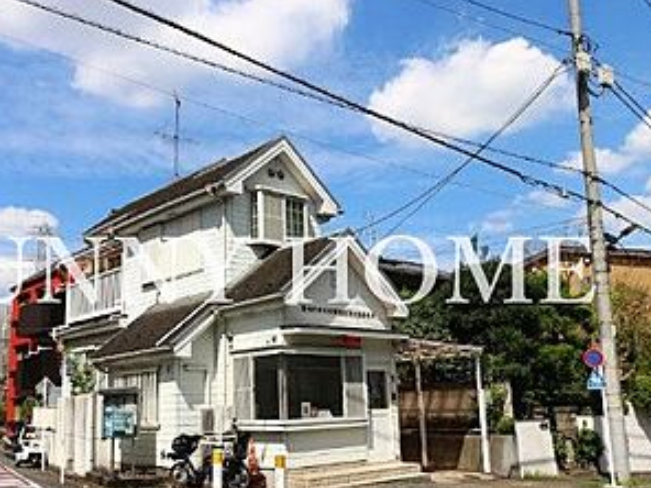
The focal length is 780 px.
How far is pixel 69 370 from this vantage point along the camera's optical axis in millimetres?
26683

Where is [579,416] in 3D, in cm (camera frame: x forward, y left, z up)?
(2347, -741, -512)

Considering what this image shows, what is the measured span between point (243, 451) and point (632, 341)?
16.9 m

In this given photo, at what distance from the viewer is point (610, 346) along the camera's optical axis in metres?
17.9

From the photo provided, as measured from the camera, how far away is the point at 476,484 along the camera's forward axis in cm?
1777

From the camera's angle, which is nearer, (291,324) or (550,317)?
(291,324)

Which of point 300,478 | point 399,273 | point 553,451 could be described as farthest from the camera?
point 399,273

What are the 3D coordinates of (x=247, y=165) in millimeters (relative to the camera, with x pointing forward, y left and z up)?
(20791, 2124, 2071)

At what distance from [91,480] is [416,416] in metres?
9.42

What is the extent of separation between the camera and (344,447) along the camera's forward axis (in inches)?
712

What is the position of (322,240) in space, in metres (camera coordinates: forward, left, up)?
(19.56, 0.12, 0.06)

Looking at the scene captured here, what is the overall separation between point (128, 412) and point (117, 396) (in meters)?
0.92

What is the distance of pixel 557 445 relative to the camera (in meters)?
22.6

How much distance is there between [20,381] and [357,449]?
32.6 metres

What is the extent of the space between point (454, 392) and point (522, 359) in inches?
86.9

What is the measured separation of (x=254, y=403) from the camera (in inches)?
686

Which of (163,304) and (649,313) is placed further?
(649,313)

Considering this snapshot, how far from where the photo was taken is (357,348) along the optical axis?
1883 centimetres

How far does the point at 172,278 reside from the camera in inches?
877

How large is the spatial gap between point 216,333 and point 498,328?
842cm

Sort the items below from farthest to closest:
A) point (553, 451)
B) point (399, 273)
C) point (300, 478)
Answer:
point (399, 273)
point (553, 451)
point (300, 478)

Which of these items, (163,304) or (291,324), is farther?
(163,304)

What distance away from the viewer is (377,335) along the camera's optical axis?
18.9 metres
